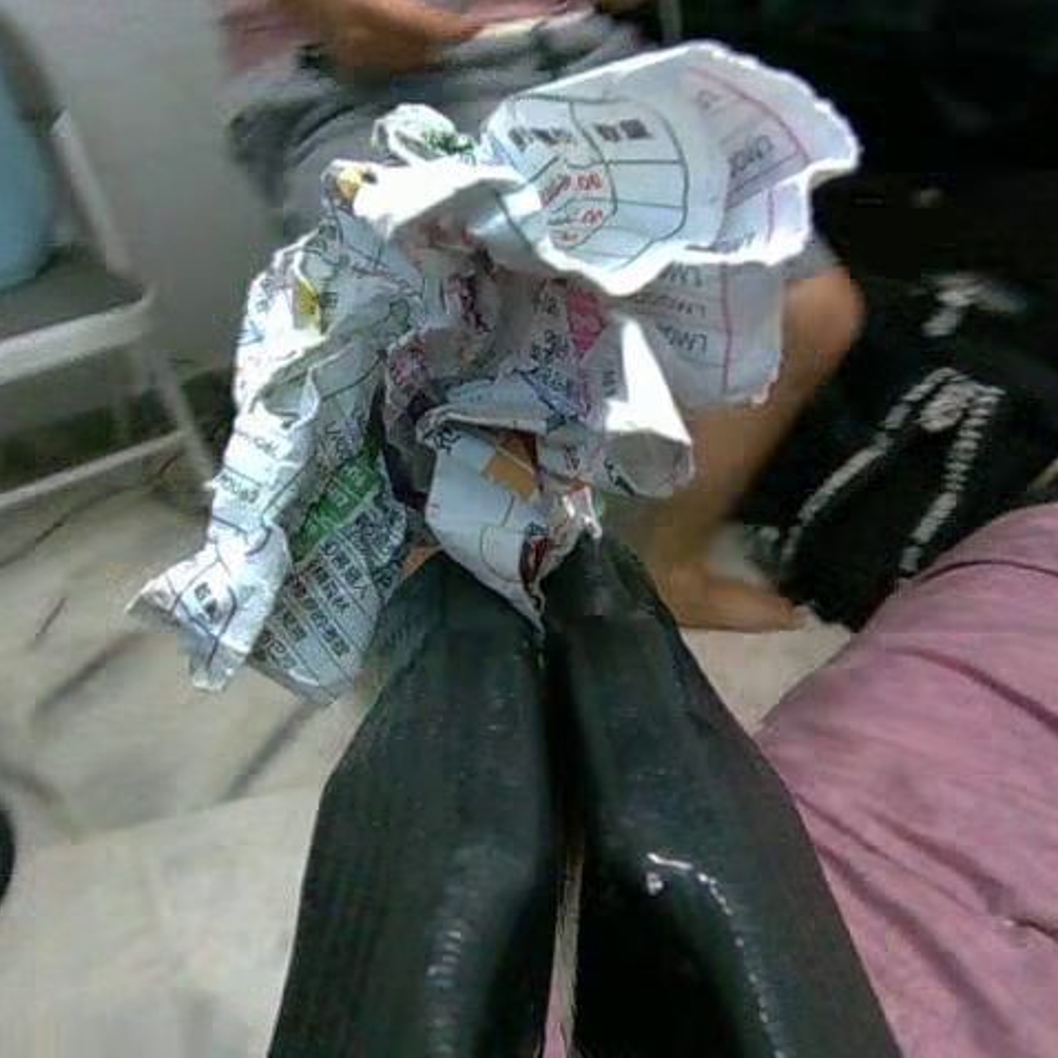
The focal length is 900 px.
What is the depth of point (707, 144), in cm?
7.3
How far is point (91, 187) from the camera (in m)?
1.194
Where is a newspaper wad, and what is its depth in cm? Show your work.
Position in the image: (501, 317)
Edges: (193, 677), (745, 58)
Apparent size = sqrt((745 - 193)^2 + (677 - 58)^2) = 829 px
Physical size: about 7.2 cm
Distance = focal length * physical size / apparent size = 900 * 7.2 / 829 = 7.8 cm
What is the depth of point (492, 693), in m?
0.065
